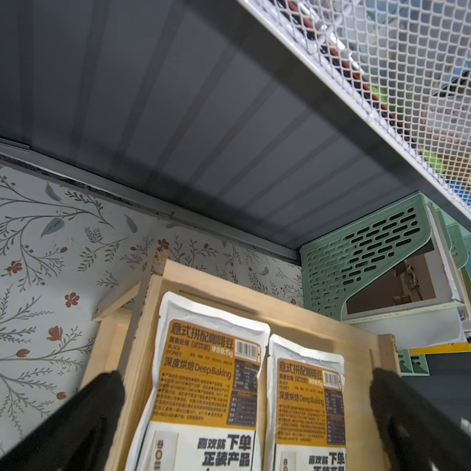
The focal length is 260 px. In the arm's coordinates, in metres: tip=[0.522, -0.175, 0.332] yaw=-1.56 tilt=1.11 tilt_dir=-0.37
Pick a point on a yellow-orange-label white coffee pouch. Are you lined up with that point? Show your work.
Yellow-orange-label white coffee pouch: pixel (197, 426)
Going straight down, the gripper lands at: (157, 388)
Gap right in the picture ≈ 0.029 m
Gap up in the picture ≈ -0.018 m
Picture right, in the arm's axes = (cos(yaw), sin(yaw)) = (cos(-1.56), sin(-1.56)) = (0.011, -1.000)
Picture up, in the arm's axes = (-sin(yaw), cos(yaw)) = (1.000, 0.011)
Move = gap right × picture right + gap up × picture up = 0.029 × (0.011, -1.000) + (-0.018) × (1.000, 0.011) = (-0.018, -0.029) m
Goal = tip + move = (0.522, -0.175) + (-0.018, -0.029) = (0.504, -0.204) m
Length of the move = √((-0.018)² + (-0.029)²) = 0.034 m
Lined up (within 0.02 m)? 0.034 ≥ 0.02, so no
